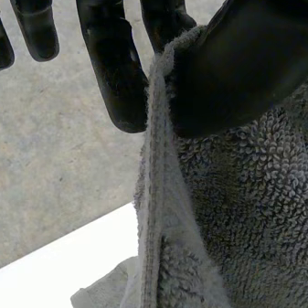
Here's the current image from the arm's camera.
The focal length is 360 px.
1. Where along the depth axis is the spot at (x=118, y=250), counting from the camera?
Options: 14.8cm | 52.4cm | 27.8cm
52.4cm
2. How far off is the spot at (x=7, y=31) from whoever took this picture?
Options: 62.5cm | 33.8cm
62.5cm
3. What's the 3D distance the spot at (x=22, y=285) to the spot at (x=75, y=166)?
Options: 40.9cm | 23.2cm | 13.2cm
23.2cm
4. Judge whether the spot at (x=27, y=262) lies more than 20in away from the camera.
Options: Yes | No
Yes
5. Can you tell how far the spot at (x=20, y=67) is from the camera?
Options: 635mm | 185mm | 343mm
635mm
